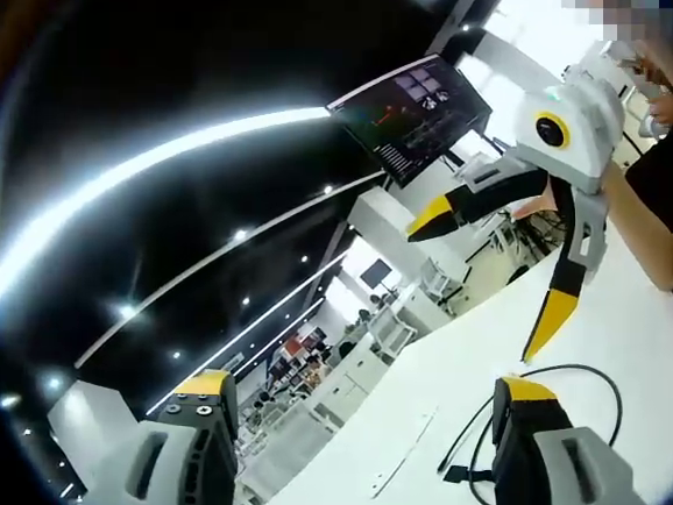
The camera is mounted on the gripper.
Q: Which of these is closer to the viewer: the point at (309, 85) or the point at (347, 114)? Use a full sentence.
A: Of the point at (309, 85) and the point at (347, 114), the shallower in depth is the point at (347, 114).
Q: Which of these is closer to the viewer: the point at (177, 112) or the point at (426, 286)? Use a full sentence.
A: Of the point at (177, 112) and the point at (426, 286), the shallower in depth is the point at (177, 112).
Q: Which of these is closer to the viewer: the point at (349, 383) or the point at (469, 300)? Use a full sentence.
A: Of the point at (349, 383) and the point at (469, 300), the shallower in depth is the point at (349, 383).
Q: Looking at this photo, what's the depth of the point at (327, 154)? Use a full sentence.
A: The range from the camera to the point at (327, 154) is 359 centimetres.
